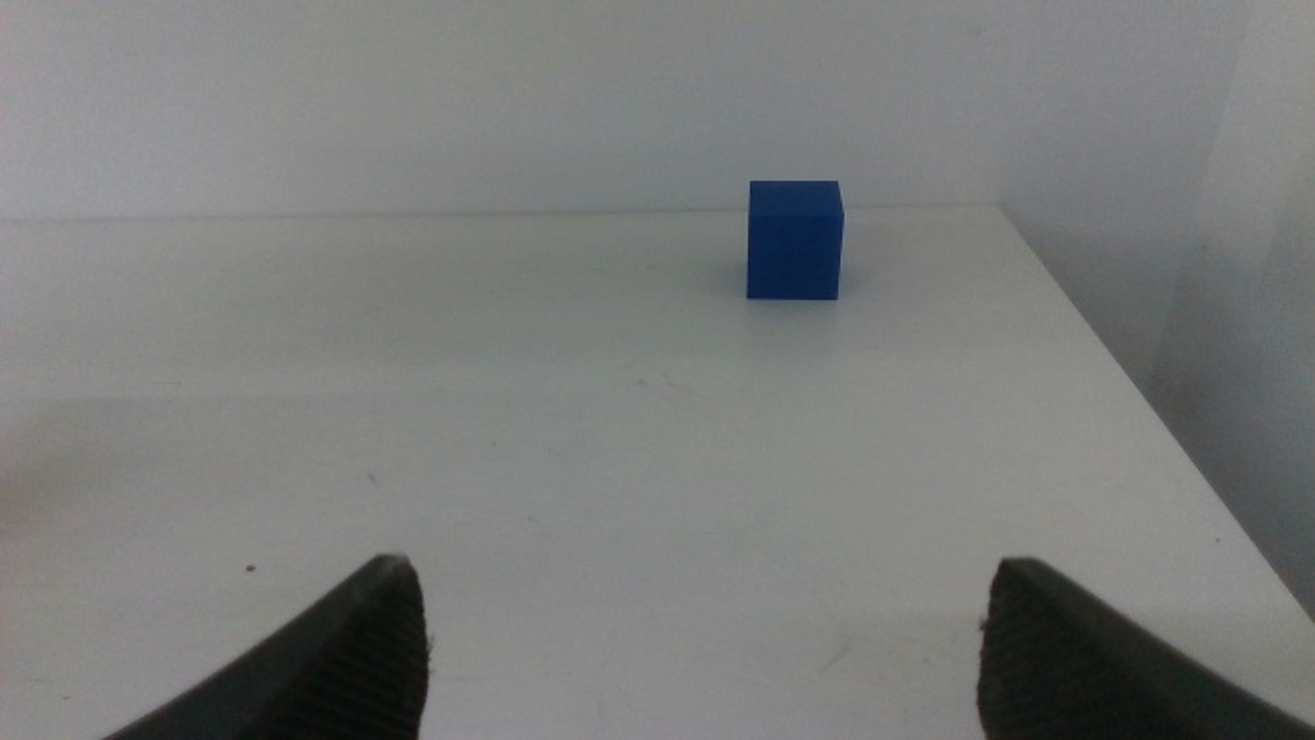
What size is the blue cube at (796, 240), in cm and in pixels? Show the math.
Real size ≈ 6.8 cm
Edges: (796, 181), (796, 299)
Apparent size = 299 - 181 = 118 px
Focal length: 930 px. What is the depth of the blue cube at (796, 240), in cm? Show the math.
Distance from the camera = focal length · real size / apparent size = 930 · 6.8 / 118 = 53.6 cm
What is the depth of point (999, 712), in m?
0.112
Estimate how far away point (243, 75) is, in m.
0.609
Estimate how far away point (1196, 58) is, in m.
0.581
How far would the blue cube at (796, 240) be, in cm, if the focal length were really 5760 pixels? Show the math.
Distance from the camera = focal length · real size / apparent size = 5760 · 6.8 / 118 = 331.9 cm
